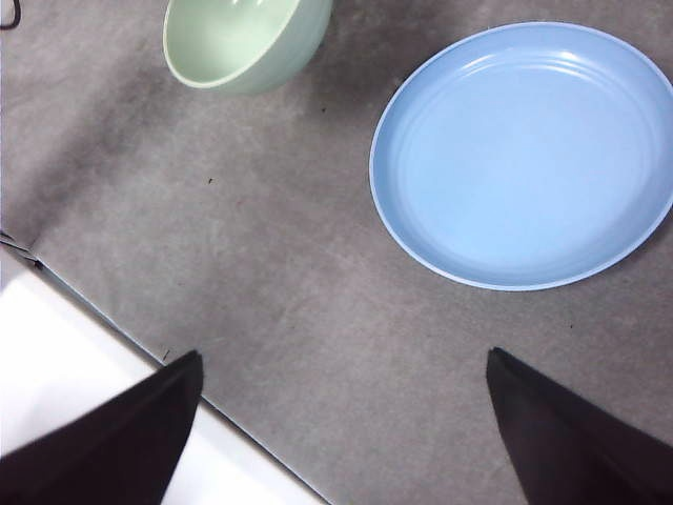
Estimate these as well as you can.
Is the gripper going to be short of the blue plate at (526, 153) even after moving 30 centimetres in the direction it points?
no

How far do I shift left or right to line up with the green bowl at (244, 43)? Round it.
Looks like 8 centimetres to the left.

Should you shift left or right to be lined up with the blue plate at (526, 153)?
Right.

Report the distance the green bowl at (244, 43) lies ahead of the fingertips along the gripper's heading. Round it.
About 31 centimetres along the axis.

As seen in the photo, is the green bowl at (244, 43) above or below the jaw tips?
In the photo, the green bowl at (244, 43) is above the jaw tips.

